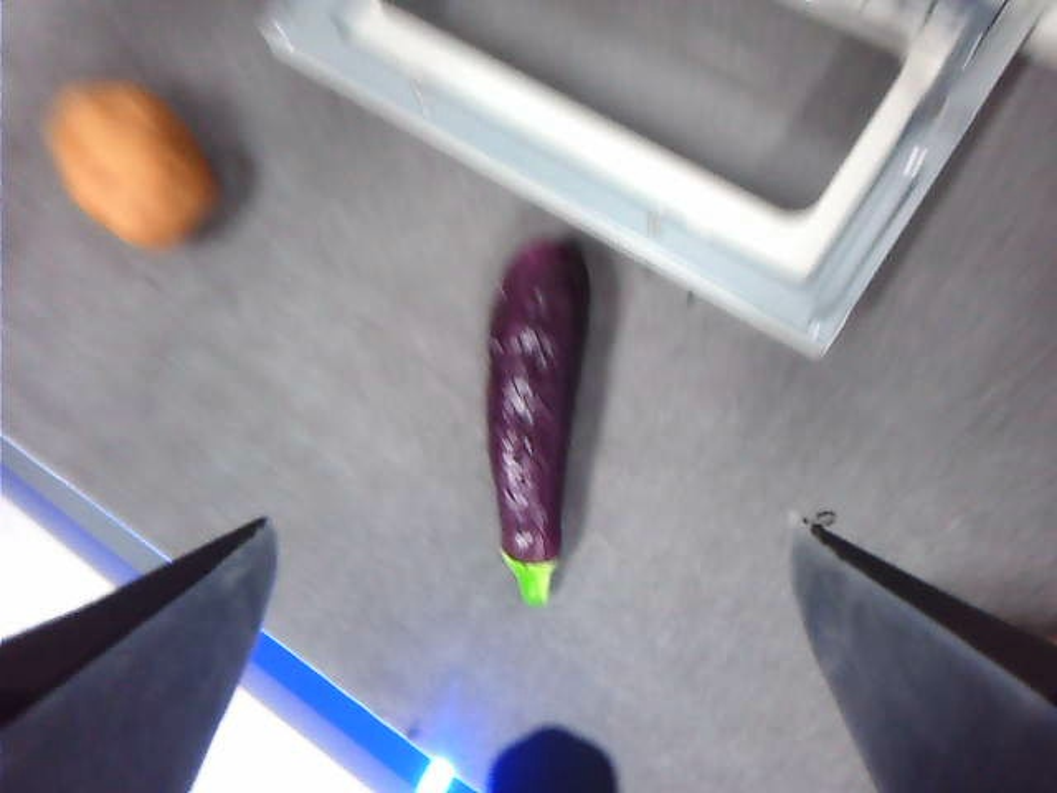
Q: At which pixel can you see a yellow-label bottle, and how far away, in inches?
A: I can't see the yellow-label bottle here.
Q: Whats the length of the eggplant
I need it in inches.
A: 5.9 in.
